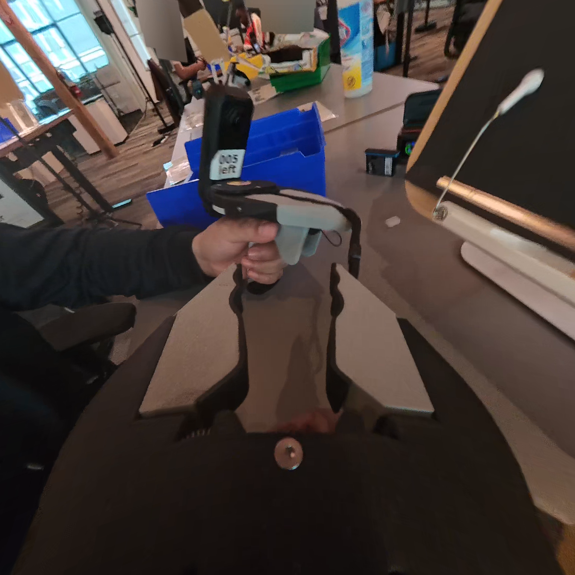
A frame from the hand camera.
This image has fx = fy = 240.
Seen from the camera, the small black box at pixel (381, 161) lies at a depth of 40.6 cm.
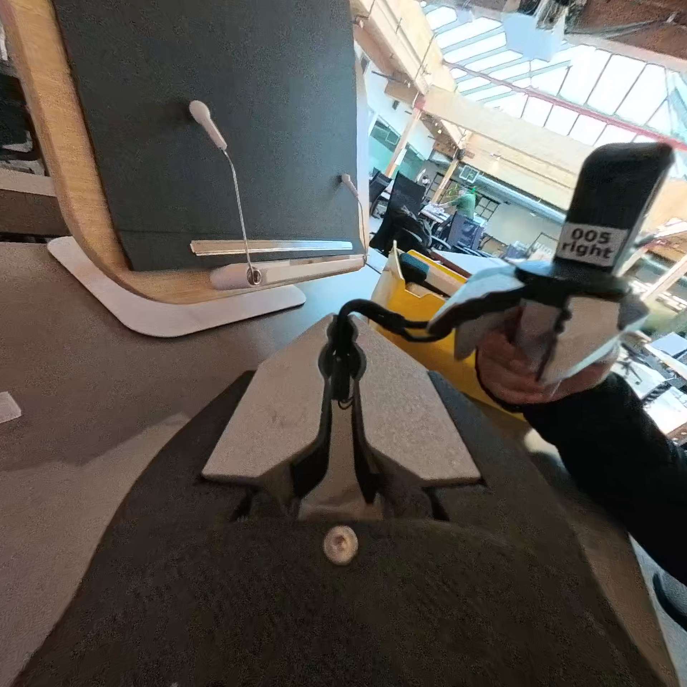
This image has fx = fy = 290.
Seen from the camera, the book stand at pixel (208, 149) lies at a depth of 16.6 cm.
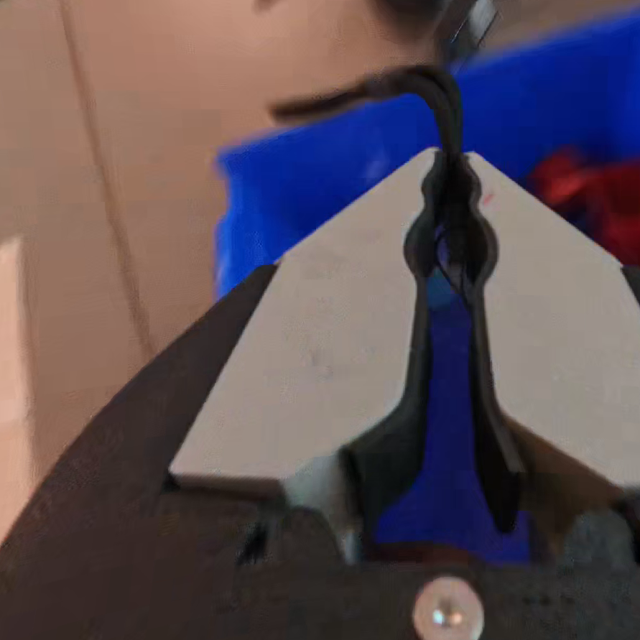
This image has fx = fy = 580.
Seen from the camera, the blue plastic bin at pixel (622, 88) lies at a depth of 24.2 cm.
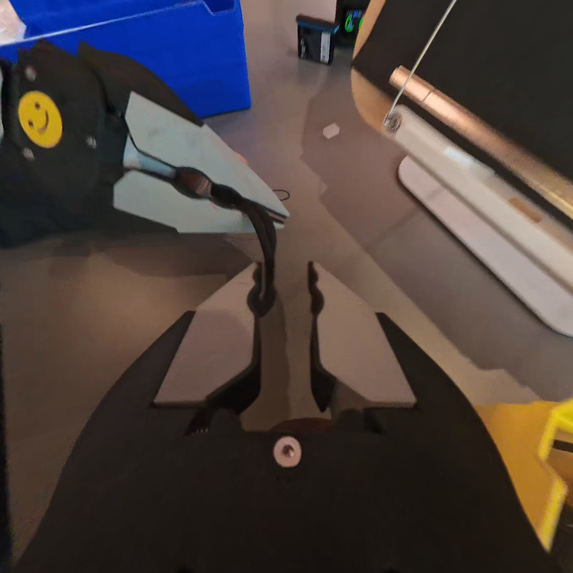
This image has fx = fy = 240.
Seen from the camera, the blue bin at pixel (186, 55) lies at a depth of 24.2 cm.
